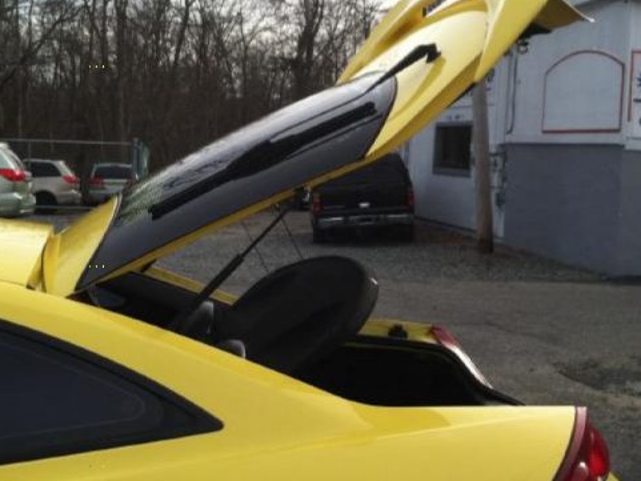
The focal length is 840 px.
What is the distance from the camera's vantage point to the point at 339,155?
1953 millimetres

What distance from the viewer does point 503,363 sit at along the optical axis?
6.89 meters

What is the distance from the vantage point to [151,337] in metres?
1.91

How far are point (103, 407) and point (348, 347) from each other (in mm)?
1477

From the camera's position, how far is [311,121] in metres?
2.13

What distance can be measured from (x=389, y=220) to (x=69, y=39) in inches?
941

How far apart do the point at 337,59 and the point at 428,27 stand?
123 ft

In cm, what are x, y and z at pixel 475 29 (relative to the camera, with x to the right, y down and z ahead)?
(41, -56, 221)

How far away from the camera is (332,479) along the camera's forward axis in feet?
5.73

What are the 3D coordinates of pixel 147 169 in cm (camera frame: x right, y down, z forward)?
(-549, -226, 2683)

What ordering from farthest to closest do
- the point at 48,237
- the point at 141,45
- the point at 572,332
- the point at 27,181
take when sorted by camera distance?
the point at 141,45
the point at 27,181
the point at 572,332
the point at 48,237

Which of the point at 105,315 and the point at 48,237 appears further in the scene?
the point at 48,237

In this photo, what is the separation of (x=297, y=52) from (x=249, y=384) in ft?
126

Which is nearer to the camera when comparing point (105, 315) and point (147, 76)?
point (105, 315)

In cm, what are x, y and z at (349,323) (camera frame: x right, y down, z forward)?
(9, 25, 252)

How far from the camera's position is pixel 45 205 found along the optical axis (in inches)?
843

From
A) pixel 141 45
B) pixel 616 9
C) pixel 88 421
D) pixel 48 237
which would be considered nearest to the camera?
pixel 88 421

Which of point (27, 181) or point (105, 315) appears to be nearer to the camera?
point (105, 315)

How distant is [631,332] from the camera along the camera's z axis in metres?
8.34

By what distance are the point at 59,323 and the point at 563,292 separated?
31.6ft

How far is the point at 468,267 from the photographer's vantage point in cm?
1298

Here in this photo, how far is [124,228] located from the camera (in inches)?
85.5

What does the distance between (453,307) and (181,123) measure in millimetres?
27933
